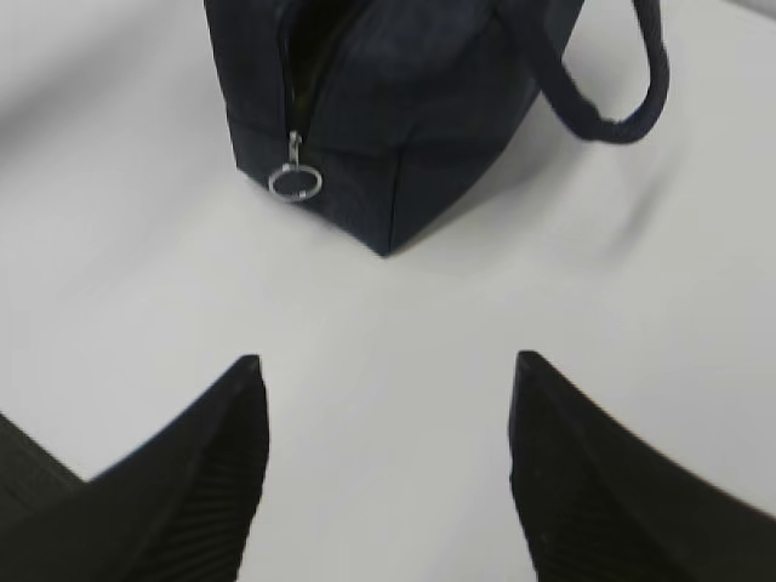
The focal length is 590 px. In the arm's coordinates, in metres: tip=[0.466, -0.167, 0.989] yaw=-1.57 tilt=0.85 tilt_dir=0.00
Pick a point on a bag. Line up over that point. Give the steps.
Bag: at (372, 108)
Where the gripper would land: (381, 486)
Gap right in the picture ≈ -0.003 m
Gap up in the picture ≈ 0.154 m
Picture right, in the arm's axes = (cos(yaw), sin(yaw)) = (cos(-1.57), sin(-1.57)) = (0.001, -1.000)
Picture up, in the arm's axes = (-sin(yaw), cos(yaw)) = (1.000, 0.001)
Move = gap right × picture right + gap up × picture up = -0.003 × (0.001, -1.000) + 0.154 × (1.000, 0.001) = (0.154, 0.003) m
Goal = tip + move = (0.466, -0.167) + (0.154, 0.003) = (0.620, -0.164) m
Length of the move = √(0.154² + 0.003²) = 0.154 m
Lined up to begin with (within 0.02 m)? 0.154 ≥ 0.02, so no
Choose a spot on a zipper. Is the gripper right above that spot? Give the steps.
Zipper: at (303, 84)
Where the gripper would land: (381, 486)
Gap right in the picture ≈ -0.036 m
Gap up in the picture ≈ 0.173 m
Picture right, in the arm's axes = (cos(yaw), sin(yaw)) = (cos(-1.57), sin(-1.57)) = (0.001, -1.000)
Picture up, in the arm's axes = (-sin(yaw), cos(yaw)) = (1.000, 0.001)
Move = gap right × picture right + gap up × picture up = -0.036 × (0.001, -1.000) + 0.173 × (1.000, 0.001) = (0.173, 0.036) m
Goal = tip + move = (0.466, -0.167) + (0.173, 0.036) = (0.639, -0.131) m
Length of the move = √(0.173² + 0.036²) = 0.177 m
Lined up (within 0.02 m)? 0.177 ≥ 0.02, so no
